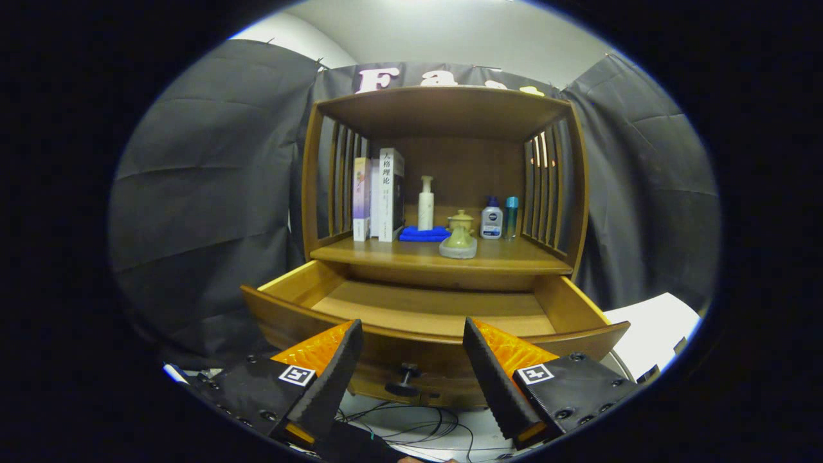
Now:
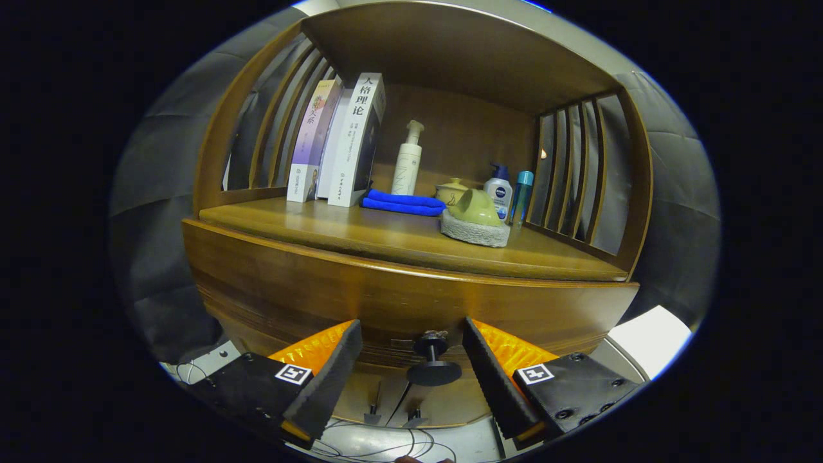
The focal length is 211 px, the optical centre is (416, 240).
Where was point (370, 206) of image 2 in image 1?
[404, 239]
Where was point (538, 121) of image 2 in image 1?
[523, 146]
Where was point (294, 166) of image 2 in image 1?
[355, 220]
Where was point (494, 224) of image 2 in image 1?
[462, 247]
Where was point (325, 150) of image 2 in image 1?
[371, 207]
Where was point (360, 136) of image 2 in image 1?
[391, 197]
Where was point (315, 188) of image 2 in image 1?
[369, 231]
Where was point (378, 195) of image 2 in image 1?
[408, 232]
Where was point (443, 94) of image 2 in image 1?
[444, 141]
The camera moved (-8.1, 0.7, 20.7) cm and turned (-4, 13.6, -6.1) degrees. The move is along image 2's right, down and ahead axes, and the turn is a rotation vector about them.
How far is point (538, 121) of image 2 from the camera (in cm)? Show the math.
In image 1: (523, 146)
Lens distortion: too large to triangulate
Depth ≈ 41.9 cm
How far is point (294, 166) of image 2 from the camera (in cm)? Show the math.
In image 1: (355, 220)
Lens distortion: too large to triangulate
Depth ≈ 25.1 cm
